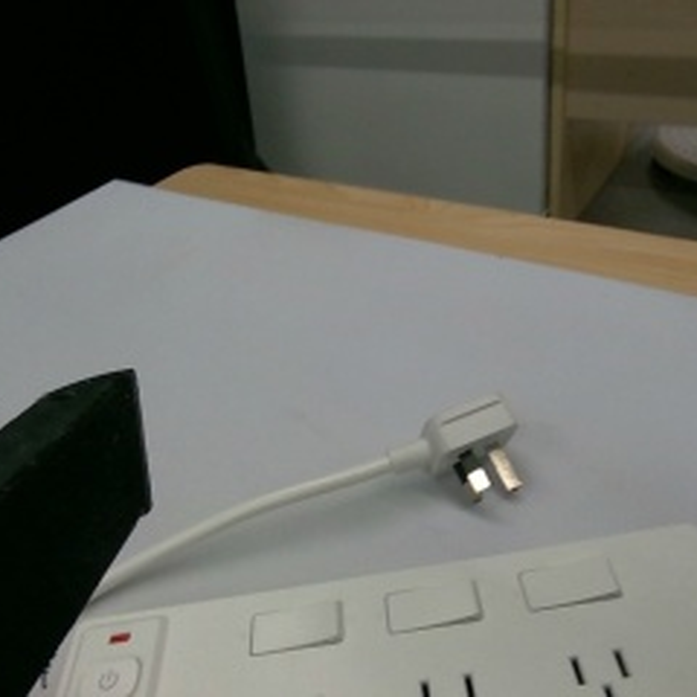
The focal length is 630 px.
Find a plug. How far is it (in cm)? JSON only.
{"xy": [466, 431], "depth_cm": 24.7}
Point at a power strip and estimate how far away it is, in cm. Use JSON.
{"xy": [602, 617], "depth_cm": 18.9}
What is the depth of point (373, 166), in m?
1.59
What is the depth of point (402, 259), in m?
0.42
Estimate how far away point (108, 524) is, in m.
0.08
